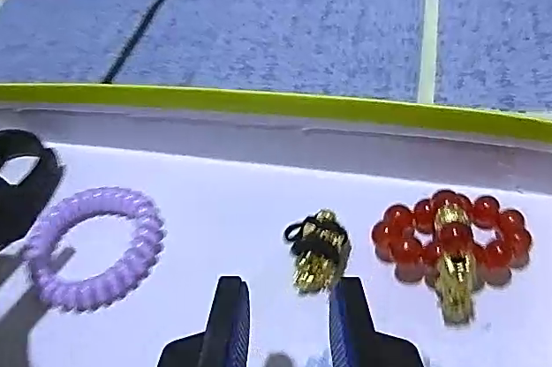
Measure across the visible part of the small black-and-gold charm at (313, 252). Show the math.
Actual size ≈ 1.8 cm
Opposite edges: (293, 256), (351, 245)
Size in pixels = √((351 − 293)² + (256 − 245)²) = 59 px
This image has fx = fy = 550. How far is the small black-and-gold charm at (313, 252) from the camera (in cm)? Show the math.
Depth = focal length × actual size / size in pixels = 550 × 1.8 / 59 = 16.8 cm
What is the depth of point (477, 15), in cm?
24.9
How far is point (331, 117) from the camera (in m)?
0.184
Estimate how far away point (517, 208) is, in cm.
17.3
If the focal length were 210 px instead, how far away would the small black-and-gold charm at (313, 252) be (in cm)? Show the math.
Depth = focal length × actual size / size in pixels = 210 × 1.8 / 59 = 6.4 cm
